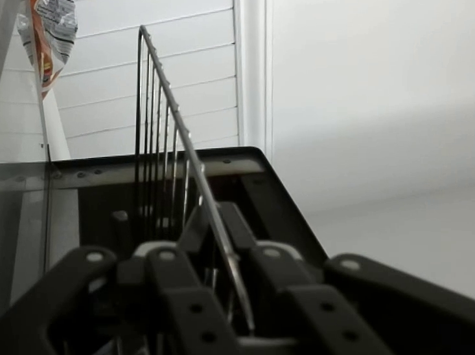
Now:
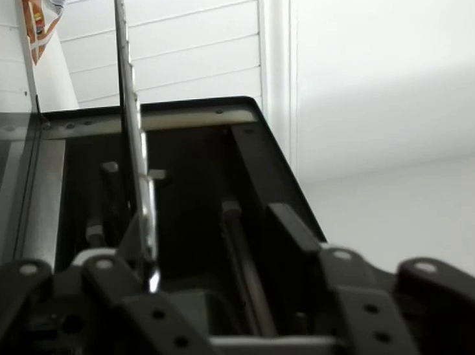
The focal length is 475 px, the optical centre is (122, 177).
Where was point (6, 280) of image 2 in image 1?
on the gripper
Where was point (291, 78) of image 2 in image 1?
[267, 119]
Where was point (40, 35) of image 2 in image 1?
[45, 83]
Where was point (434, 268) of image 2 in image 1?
on the gripper
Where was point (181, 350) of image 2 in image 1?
on the gripper
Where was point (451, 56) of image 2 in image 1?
[413, 100]
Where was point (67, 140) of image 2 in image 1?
[79, 190]
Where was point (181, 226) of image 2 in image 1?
hidden
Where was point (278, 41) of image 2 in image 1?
[254, 83]
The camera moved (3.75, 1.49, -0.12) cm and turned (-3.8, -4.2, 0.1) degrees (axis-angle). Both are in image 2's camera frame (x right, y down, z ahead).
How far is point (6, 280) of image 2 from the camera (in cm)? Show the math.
In image 1: it moves with the camera, so can't triangulate
Depth ≈ 11.4 cm
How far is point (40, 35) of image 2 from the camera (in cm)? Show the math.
In image 1: (45, 83)
Lens distortion: small
Without the rotation = (45, 83) rotated by (3.8, 4.2, -0.1) degrees = (79, 51)
Parallax in x = 79 - 40 = 39 px
Pixels from centre = 79 - 122 = -43 px
Depth = (focal length · move right - pixels from centre · move ahead) / parallax = (475 · 3.75 - (-43) · (-0.12)) / 39 = (1781.25 - 5.16) / 39 = 1776.09 / 39 = 45.5 cm
